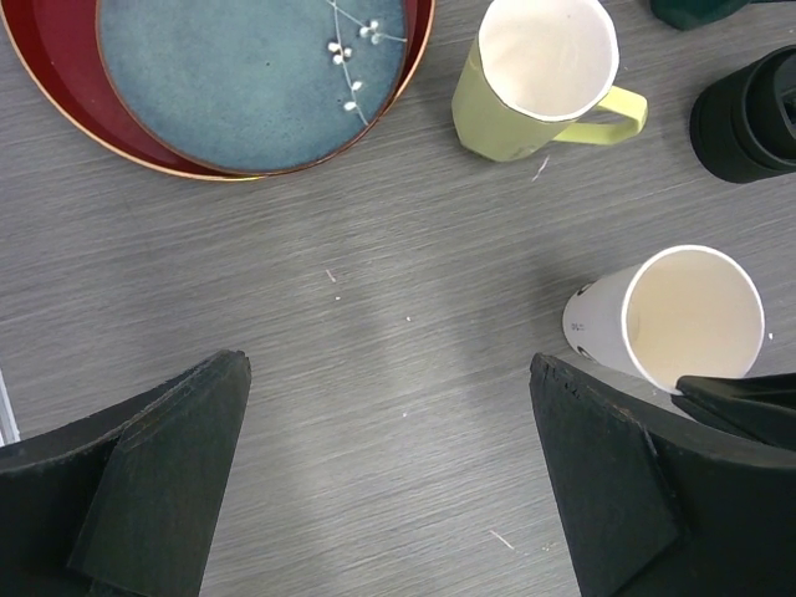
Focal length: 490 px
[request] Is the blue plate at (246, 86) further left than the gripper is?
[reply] yes
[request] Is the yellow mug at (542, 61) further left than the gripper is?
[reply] no
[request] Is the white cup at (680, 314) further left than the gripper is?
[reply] no
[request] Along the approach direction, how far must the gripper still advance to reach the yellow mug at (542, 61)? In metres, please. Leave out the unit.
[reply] 0.223
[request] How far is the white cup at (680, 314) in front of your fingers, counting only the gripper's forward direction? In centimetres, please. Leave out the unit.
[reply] 12.0
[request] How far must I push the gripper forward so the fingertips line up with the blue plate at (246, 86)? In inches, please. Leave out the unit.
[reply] 10.3
